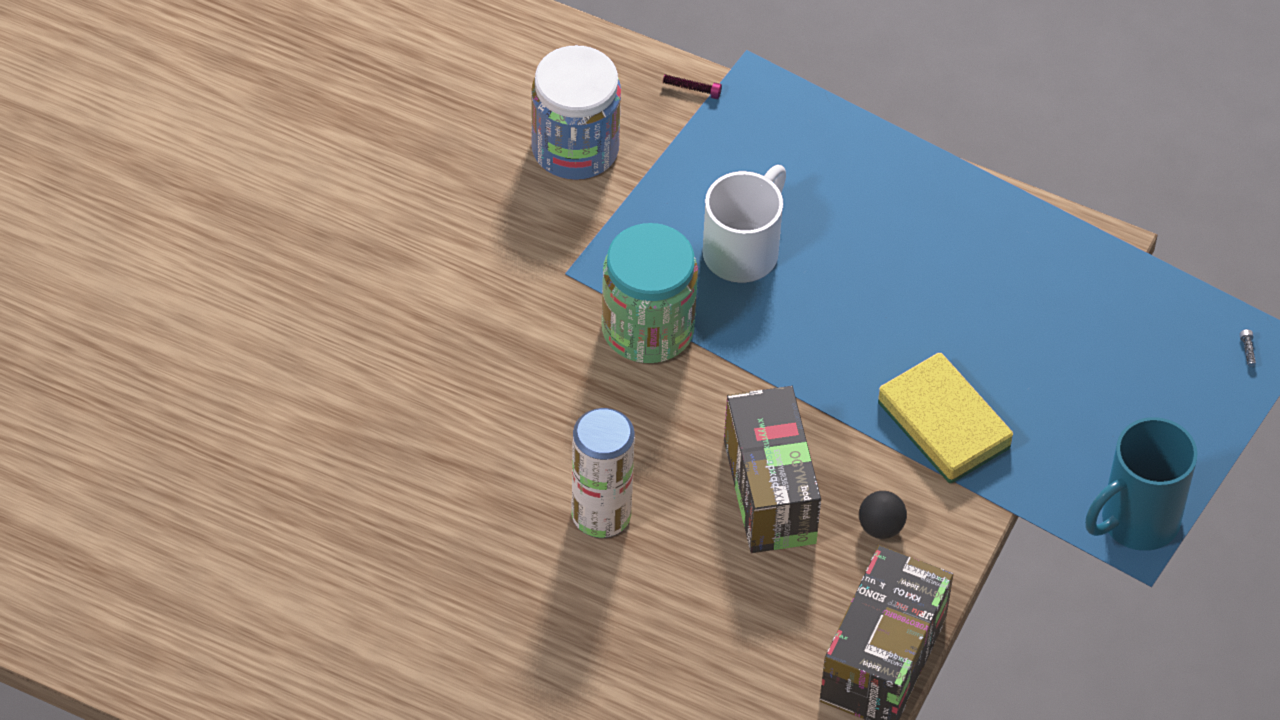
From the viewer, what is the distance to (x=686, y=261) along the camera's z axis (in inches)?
141.76

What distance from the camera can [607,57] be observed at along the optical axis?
373.8cm

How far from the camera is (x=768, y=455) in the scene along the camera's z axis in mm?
3530

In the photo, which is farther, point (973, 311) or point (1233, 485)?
point (1233, 485)

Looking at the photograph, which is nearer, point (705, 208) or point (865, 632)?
point (865, 632)

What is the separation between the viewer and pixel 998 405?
365.4cm

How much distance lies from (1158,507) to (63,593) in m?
0.956

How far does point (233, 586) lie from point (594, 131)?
21.78 inches

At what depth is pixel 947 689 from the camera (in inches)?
179.66

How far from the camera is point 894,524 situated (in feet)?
11.623

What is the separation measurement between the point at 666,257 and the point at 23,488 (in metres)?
0.606

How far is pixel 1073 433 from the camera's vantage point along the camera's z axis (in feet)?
11.937

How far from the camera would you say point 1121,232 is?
148.44 inches

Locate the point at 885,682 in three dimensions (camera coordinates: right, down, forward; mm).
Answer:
(207, 272, 3403)

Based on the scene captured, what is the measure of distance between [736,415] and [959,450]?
0.207 m

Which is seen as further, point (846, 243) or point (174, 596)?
point (846, 243)

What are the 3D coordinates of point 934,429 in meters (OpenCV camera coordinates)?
(0.263, 0.062, 3.608)
